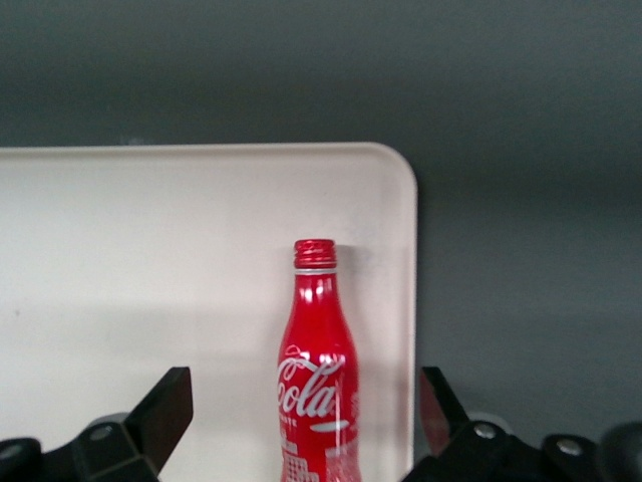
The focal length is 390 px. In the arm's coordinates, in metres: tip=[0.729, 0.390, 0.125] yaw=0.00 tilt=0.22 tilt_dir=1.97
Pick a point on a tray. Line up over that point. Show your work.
Tray: pixel (151, 251)
Going straight down, the gripper lands at: (323, 336)
Gap right in the picture ≈ -0.140 m
Gap up in the picture ≈ 0.059 m
Picture right, in the arm's axes = (cos(yaw), sin(yaw)) = (cos(0.00), sin(0.00)) = (1.000, 0.000)
Picture up, in the arm's axes = (-sin(yaw), cos(yaw)) = (0.000, 1.000)
Move = gap right × picture right + gap up × picture up = -0.140 × (1.000, 0.000) + 0.059 × (0.000, 1.000) = (-0.140, 0.059) m
New position = tip + move = (0.729, 0.390) + (-0.140, 0.059) = (0.589, 0.449) m
Length of the move = √((-0.140)² + 0.059²) = 0.152 m
Lined up before the move (within 0.02 m)? 0.152 ≥ 0.02, so no
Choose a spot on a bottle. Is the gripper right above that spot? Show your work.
Bottle: pixel (316, 362)
Going straight down, the gripper lands at: (323, 336)
Gap right in the picture ≈ -0.004 m
Gap up in the picture ≈ -0.015 m
Picture right, in the arm's axes = (cos(yaw), sin(yaw)) = (cos(0.00), sin(0.00)) = (1.000, 0.000)
Picture up, in the arm's axes = (-sin(yaw), cos(yaw)) = (0.000, 1.000)
Move = gap right × picture right + gap up × picture up = -0.004 × (1.000, 0.000) + (-0.015) × (0.000, 1.000) = (-0.004, -0.015) m
New position = tip + move = (0.729, 0.390) + (-0.004, -0.015) = (0.725, 0.375) m
Length of the move = √((-0.004)² + (-0.015)²) = 0.016 m
Lined up (within 0.02 m)? 0.016 < 0.02, so yes
